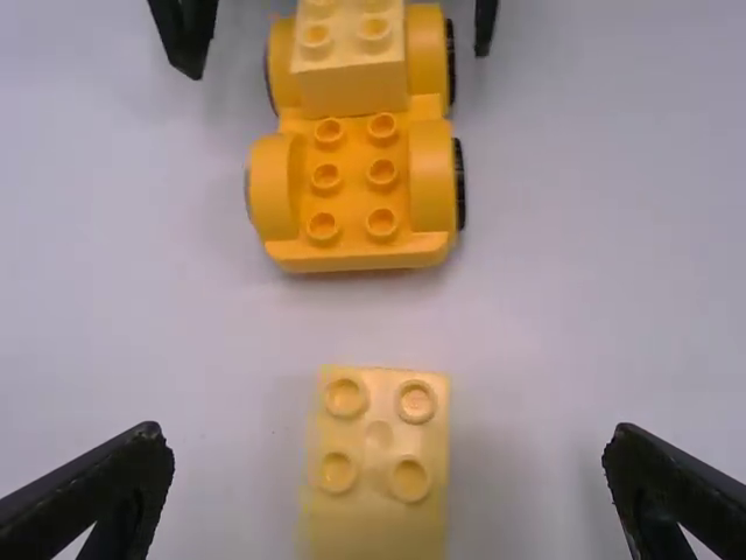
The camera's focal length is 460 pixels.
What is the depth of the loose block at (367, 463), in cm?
10.2
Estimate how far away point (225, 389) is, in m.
0.13
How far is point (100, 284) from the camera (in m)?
0.15
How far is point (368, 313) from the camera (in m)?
0.14
